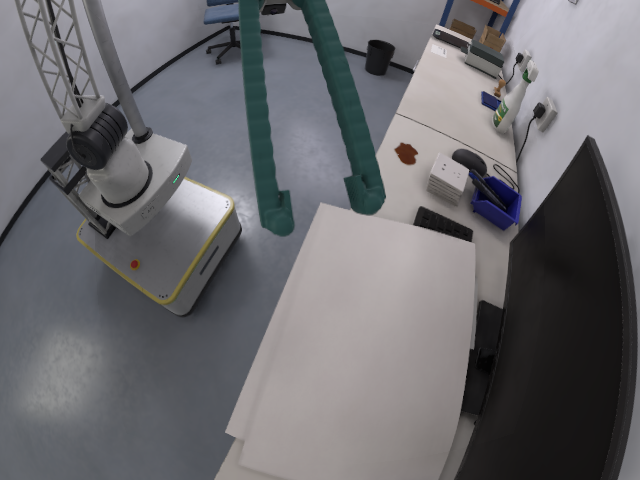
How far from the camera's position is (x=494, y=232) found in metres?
0.59

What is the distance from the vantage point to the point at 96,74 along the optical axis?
1449 mm

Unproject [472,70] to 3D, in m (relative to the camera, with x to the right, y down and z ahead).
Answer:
(0.693, -0.770, 1.014)

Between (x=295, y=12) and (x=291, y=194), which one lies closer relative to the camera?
(x=291, y=194)

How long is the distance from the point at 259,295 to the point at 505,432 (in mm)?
1101

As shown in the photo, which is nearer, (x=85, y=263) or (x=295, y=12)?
(x=85, y=263)

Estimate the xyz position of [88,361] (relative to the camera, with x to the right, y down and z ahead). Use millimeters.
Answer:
(-1115, 585, 973)

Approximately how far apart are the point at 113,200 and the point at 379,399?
35.35 inches

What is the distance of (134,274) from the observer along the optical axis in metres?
0.93

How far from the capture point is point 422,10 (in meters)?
1.74

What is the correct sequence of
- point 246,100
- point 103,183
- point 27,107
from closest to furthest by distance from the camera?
1. point 246,100
2. point 103,183
3. point 27,107

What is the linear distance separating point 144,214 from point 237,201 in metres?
0.69

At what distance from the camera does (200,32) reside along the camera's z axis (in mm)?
2213

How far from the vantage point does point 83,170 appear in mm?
746

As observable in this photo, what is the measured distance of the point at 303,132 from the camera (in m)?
1.74

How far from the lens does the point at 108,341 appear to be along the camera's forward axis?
40.91 inches

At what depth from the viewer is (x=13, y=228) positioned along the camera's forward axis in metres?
1.21

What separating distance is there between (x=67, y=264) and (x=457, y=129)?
76.95 inches

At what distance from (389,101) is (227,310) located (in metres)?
1.87

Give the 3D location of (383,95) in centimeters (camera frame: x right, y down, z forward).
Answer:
(50.5, -114.9, 204.2)

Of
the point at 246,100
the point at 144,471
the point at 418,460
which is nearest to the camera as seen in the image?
the point at 246,100

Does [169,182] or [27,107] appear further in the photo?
[27,107]

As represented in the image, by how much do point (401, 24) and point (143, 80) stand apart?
2319 mm
